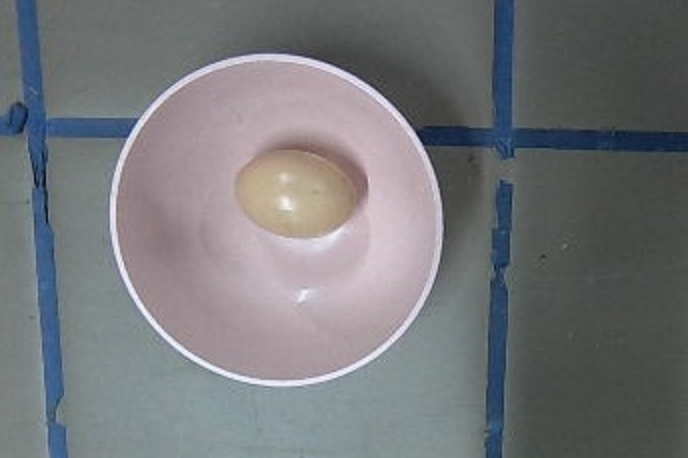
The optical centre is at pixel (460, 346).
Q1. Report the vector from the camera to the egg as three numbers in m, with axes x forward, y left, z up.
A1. (0.447, 0.080, 0.074)

